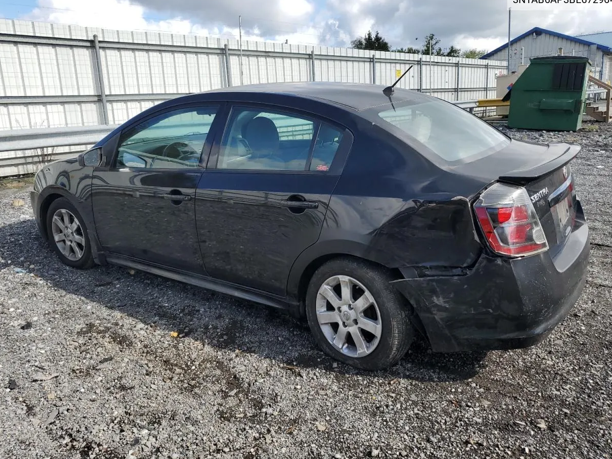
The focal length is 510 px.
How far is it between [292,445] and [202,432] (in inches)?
19.1

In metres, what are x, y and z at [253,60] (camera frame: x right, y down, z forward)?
(-1.52, -4.90, 14.90)

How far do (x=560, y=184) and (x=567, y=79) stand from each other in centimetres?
1344

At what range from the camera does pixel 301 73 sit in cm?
1661

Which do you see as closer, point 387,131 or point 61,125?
point 387,131

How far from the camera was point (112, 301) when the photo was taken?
4269 millimetres

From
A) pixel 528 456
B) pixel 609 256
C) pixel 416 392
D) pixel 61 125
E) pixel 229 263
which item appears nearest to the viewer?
pixel 528 456

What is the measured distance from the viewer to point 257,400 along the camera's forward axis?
2926 mm

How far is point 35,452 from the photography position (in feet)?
8.28

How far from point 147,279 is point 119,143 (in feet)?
4.13

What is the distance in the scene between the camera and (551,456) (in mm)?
2417

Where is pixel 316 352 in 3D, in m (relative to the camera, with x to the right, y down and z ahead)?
(0.07, 0.82, 3.44)

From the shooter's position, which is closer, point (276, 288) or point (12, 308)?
point (276, 288)

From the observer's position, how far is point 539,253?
2.77m

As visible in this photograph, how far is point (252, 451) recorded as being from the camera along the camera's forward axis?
2.53 metres

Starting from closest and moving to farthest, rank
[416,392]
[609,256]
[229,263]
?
1. [416,392]
2. [229,263]
3. [609,256]

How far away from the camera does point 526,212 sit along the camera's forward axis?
2.72m

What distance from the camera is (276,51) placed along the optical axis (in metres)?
15.6

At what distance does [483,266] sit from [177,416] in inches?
71.9

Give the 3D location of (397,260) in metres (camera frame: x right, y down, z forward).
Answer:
(0.51, 0.17, 2.88)

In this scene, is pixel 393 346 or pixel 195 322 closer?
pixel 393 346

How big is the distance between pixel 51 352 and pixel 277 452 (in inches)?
73.3

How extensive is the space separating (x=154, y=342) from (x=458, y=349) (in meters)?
2.05
